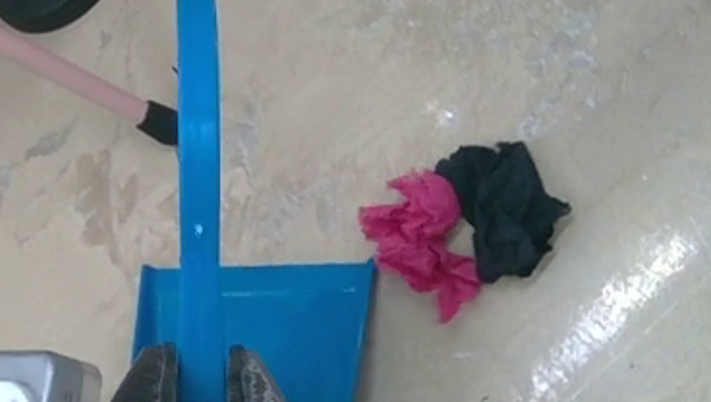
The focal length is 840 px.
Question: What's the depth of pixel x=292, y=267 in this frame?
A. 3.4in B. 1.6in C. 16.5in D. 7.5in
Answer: C

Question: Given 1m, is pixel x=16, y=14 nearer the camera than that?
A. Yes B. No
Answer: A

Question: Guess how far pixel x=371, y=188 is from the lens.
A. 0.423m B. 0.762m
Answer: A

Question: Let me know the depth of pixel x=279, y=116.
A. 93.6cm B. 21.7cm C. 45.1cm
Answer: C

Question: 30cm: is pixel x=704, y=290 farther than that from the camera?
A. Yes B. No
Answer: A

